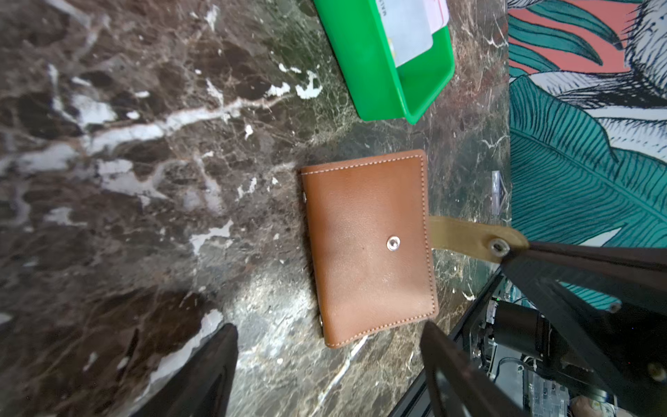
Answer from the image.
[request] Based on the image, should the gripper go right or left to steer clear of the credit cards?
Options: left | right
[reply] left
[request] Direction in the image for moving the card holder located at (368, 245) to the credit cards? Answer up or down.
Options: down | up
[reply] up
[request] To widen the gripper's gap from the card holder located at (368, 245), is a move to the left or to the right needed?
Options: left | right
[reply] left
